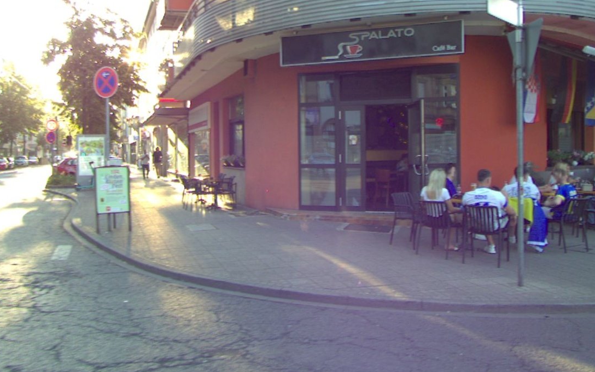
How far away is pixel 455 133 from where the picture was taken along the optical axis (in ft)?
37.9

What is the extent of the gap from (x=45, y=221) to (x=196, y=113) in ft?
32.4

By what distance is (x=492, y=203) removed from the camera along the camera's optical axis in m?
7.63

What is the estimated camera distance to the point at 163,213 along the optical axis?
12.8 m

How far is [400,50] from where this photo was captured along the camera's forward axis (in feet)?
34.0

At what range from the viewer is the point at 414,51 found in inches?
405

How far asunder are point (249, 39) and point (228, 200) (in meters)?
5.32

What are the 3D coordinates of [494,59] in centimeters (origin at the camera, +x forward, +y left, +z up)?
(1157, -399, 250)

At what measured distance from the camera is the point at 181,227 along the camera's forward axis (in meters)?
10.5

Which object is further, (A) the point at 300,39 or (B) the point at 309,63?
(B) the point at 309,63

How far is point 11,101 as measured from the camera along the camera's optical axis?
66466mm

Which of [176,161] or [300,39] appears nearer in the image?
[300,39]

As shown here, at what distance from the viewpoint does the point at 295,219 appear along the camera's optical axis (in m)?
11.3

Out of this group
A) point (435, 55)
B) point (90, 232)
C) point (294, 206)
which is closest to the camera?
point (90, 232)

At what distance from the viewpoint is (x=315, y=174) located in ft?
42.6

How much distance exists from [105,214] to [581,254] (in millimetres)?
9755

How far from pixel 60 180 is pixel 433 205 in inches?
856

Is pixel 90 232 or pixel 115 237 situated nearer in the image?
pixel 115 237

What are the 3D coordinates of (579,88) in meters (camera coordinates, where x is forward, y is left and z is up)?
(15.03, -7.28, 2.46)

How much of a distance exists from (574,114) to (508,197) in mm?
7789

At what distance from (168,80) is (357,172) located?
10.4m

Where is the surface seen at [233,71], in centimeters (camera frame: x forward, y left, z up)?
(1554, 186, 320)

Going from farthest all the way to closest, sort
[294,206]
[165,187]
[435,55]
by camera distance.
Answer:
1. [165,187]
2. [294,206]
3. [435,55]
